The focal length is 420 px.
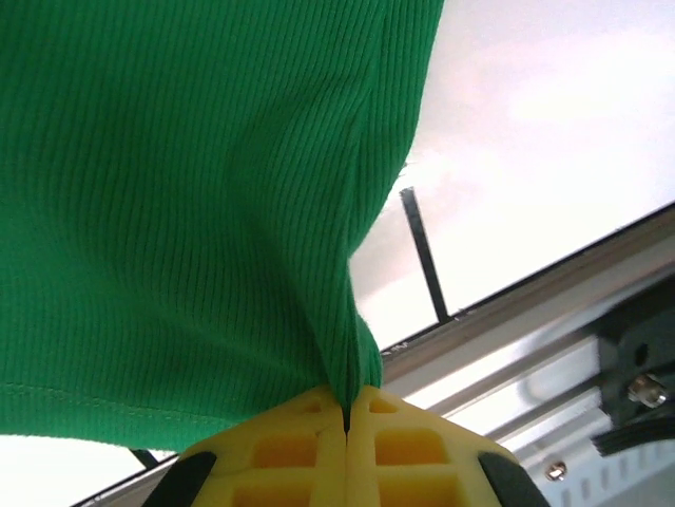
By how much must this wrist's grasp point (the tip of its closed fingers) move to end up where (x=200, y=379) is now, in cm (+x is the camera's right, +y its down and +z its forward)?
(-3.7, -0.2, 1.5)

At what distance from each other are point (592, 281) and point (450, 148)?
0.265 feet

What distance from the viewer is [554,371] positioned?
0.529ft

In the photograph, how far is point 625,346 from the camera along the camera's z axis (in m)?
0.15

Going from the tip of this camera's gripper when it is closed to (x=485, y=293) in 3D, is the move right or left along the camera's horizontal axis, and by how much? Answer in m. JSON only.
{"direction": "right", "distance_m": 0.047}

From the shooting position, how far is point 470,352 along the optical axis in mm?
142

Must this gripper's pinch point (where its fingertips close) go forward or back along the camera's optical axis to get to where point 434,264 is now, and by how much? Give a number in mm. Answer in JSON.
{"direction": "forward", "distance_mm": 31}

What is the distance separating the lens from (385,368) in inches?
5.29

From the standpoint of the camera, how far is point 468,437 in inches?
2.70

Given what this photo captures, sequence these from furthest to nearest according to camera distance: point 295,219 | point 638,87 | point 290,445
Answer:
point 638,87 > point 295,219 > point 290,445

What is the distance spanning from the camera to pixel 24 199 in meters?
0.09

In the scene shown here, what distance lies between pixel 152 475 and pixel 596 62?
175 mm

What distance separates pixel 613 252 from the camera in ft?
0.48

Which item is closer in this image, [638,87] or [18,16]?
[18,16]

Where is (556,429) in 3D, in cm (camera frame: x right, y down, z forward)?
(9.4, 7.4, 17.7)

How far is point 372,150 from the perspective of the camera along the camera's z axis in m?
0.10

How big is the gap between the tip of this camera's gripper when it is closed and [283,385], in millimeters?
22

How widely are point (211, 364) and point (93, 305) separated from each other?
0.03m

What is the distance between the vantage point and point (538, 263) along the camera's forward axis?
5.39 inches

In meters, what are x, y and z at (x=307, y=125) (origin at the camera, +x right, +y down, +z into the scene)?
(-0.006, -0.029, 0.093)

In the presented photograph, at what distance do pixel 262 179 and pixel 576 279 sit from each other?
0.12 metres

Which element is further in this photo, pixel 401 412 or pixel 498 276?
pixel 498 276

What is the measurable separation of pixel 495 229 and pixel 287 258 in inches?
2.62

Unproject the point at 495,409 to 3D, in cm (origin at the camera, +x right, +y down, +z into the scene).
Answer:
(6.1, 5.9, 15.9)

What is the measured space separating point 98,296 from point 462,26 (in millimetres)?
108

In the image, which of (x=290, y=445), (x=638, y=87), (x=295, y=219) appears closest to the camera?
(x=290, y=445)

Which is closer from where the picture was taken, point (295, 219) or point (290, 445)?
point (290, 445)
